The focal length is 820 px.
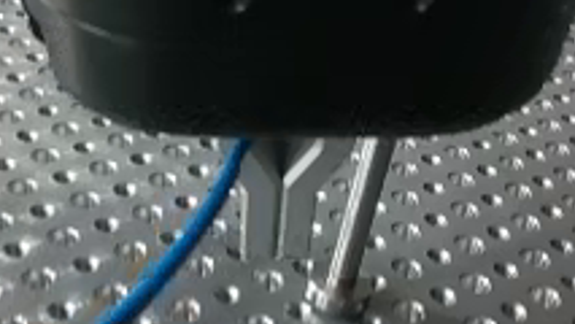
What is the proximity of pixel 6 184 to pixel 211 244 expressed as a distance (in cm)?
6.7

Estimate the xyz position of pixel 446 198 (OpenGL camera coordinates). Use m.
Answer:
(0.054, -0.013, -0.286)

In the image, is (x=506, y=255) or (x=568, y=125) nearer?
(x=506, y=255)

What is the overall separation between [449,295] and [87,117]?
5.51 inches

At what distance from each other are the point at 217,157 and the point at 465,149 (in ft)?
0.323

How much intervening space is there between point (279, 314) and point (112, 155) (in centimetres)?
8.9

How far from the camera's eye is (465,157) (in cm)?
31.7

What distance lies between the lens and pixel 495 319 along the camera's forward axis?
234 millimetres

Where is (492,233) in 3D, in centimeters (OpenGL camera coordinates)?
(6.7, -2.4, -27.6)

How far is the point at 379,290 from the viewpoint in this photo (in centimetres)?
23.6

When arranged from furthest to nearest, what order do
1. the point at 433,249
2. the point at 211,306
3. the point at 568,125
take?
1. the point at 568,125
2. the point at 433,249
3. the point at 211,306

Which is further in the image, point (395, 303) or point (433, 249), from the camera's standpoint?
point (433, 249)

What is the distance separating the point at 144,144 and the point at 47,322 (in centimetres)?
9.5

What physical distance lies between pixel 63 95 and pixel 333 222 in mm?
116

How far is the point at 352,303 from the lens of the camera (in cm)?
22.8

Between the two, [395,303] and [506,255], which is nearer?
[395,303]

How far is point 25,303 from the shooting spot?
204 millimetres

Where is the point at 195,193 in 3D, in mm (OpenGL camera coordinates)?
(-29, -10, -262)

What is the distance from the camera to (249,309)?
0.717 feet

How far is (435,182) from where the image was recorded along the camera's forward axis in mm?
294

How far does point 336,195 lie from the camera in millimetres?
274

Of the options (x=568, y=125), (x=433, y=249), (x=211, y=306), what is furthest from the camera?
(x=568, y=125)

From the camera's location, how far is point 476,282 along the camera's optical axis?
0.821ft
